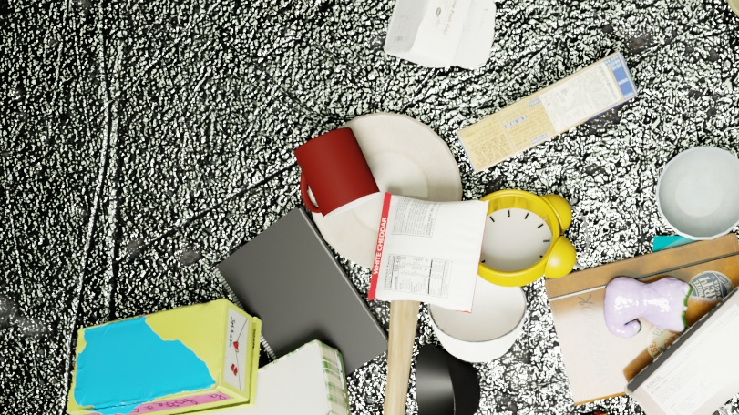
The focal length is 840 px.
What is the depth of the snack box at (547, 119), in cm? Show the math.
Edge pixels: (466, 153), (629, 72)
Actual size ≈ 21.1 cm
Size in pixels = √((629 − 466)² + (153 − 72)²) = 182 px
Depth = focal length × actual size ÷ size in pixels = 840 × 21.1 ÷ 182 = 97.4 cm
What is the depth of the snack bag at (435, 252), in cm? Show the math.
Edge pixels: (474, 200), (458, 311)
Actual size ≈ 13.0 cm
Size in pixels = √((474 − 458)² + (311 − 200)²) = 112 px
Depth = focal length × actual size ÷ size in pixels = 840 × 13.0 ÷ 112 = 97.5 cm
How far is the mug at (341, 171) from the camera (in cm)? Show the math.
Edge pixels: (315, 137), (346, 205)
Actual size ≈ 8.8 cm
Size in pixels = √((346 − 315)² + (205 − 137)²) = 75 px
Depth = focal length × actual size ÷ size in pixels = 840 × 8.8 ÷ 75 = 98.6 cm
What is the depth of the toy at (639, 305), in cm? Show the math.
Edge pixels: (603, 306), (686, 306)
Actual size ≈ 9.8 cm
Size in pixels = 686 − 603 = 83 px
Depth = focal length × actual size ÷ size in pixels = 840 × 9.8 ÷ 83 = 99.2 cm
